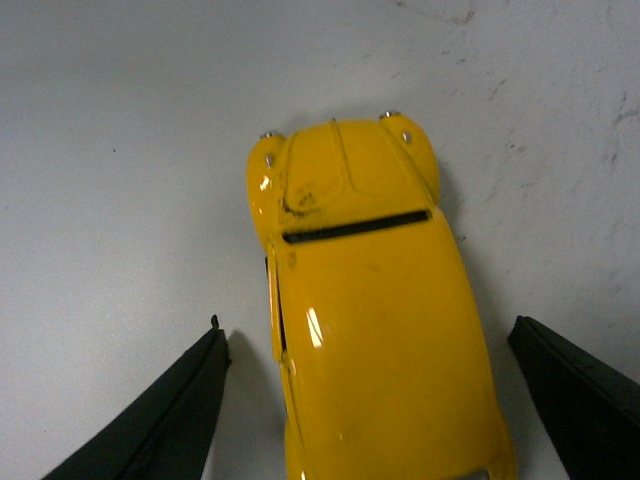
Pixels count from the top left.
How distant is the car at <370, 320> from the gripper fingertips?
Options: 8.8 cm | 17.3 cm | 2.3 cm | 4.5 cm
2.3 cm
